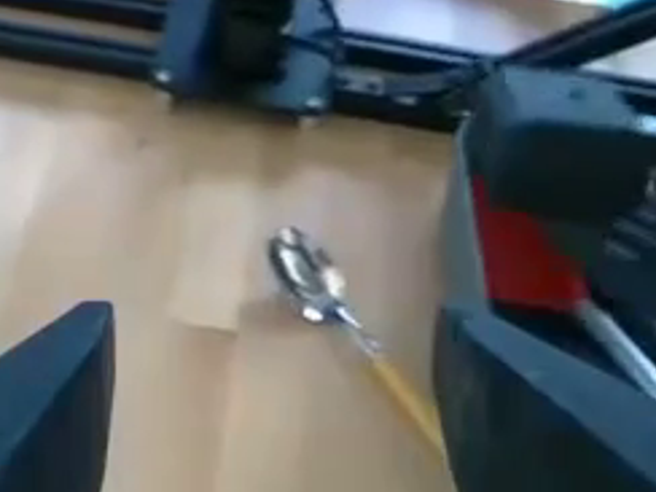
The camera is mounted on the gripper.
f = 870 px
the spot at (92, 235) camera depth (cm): 54.1
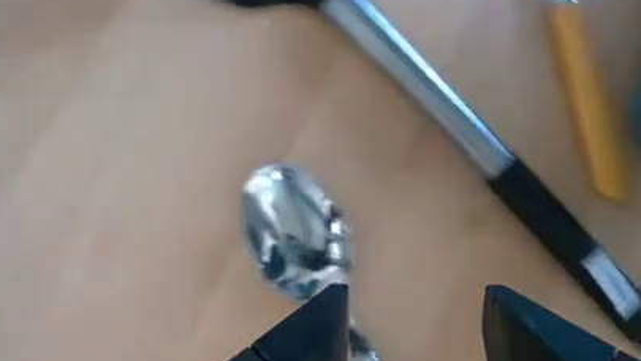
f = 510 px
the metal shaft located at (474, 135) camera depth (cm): 23.3
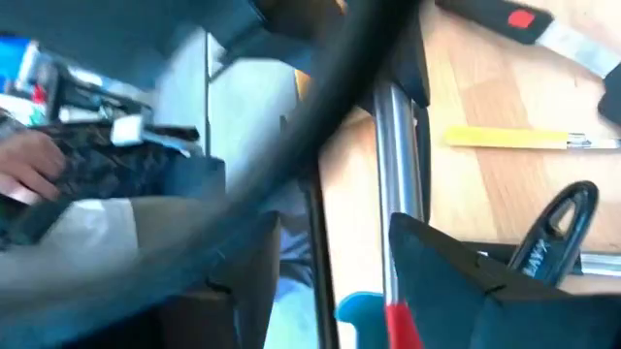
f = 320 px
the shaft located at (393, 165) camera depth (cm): 12.1
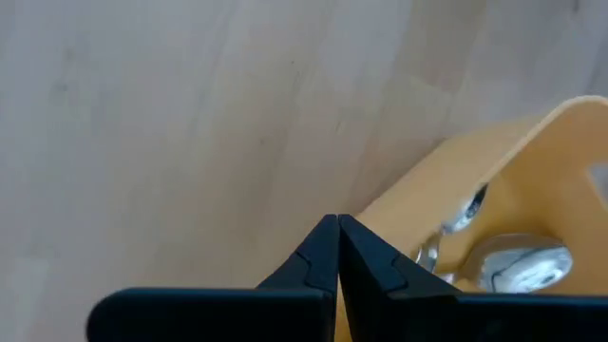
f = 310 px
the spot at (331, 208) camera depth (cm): 18.9
